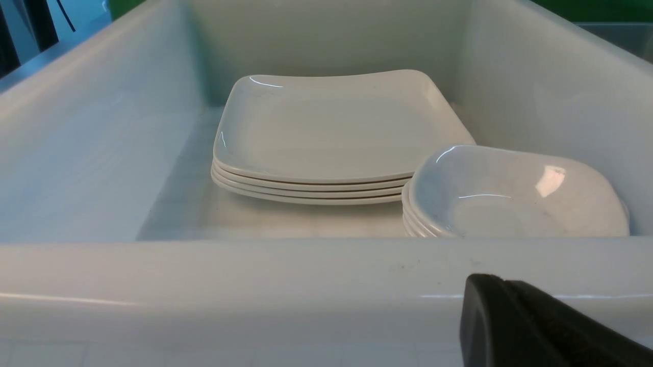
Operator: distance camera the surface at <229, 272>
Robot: About 0.138 m
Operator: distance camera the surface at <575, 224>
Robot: About 0.277 m
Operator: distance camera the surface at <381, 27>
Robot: About 0.556 m
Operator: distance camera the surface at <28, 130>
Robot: About 0.271 m
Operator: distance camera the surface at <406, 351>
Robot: About 0.135 m
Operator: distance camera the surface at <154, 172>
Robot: About 0.440 m
